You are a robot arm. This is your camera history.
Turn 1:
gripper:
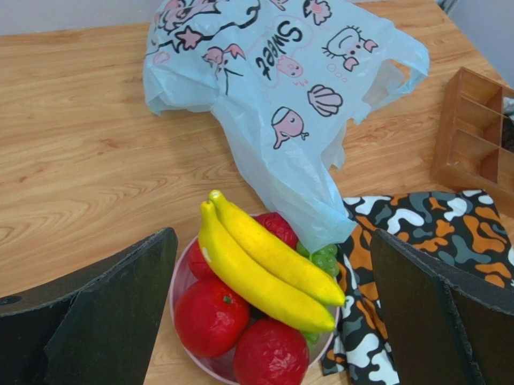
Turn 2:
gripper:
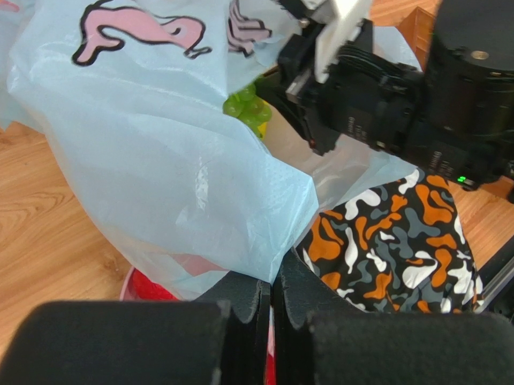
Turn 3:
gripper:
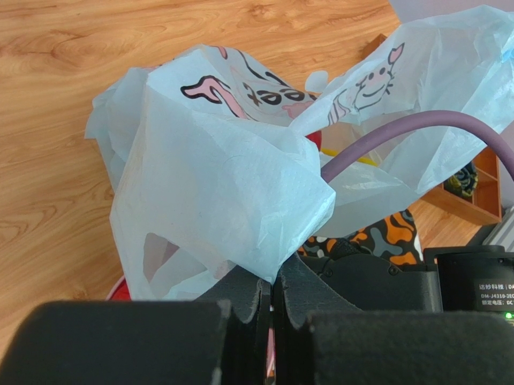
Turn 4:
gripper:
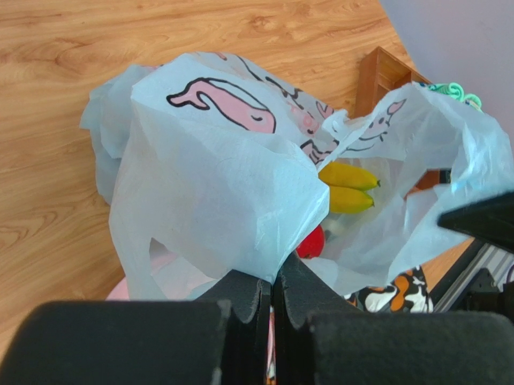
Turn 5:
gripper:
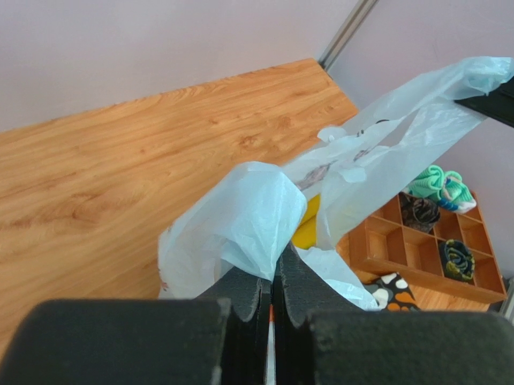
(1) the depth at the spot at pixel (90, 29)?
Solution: 439 mm
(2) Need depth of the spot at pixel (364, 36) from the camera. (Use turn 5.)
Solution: 853 mm
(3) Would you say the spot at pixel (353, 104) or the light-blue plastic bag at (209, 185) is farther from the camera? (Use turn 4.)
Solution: the spot at pixel (353, 104)
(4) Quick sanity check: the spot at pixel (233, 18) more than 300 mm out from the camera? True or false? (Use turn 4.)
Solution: true
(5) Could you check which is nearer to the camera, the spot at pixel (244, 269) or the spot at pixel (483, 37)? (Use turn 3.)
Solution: the spot at pixel (244, 269)
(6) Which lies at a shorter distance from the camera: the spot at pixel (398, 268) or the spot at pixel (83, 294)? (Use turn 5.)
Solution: the spot at pixel (83, 294)
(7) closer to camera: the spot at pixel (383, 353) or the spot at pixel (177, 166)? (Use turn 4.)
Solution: the spot at pixel (383, 353)
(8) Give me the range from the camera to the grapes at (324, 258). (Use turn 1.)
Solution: 405 mm
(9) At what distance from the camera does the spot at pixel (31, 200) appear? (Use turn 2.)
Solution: 373 mm
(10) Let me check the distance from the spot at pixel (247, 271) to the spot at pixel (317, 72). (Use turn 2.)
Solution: 153 mm
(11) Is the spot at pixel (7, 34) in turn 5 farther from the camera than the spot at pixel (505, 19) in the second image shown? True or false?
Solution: true
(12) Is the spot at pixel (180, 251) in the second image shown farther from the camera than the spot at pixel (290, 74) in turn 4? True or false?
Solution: false
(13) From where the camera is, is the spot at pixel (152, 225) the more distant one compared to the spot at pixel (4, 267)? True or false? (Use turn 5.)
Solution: true
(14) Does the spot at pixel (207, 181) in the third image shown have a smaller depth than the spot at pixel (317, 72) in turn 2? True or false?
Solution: true
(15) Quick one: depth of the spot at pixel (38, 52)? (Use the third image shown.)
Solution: 407 mm
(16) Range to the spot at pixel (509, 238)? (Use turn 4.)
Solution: 265 mm
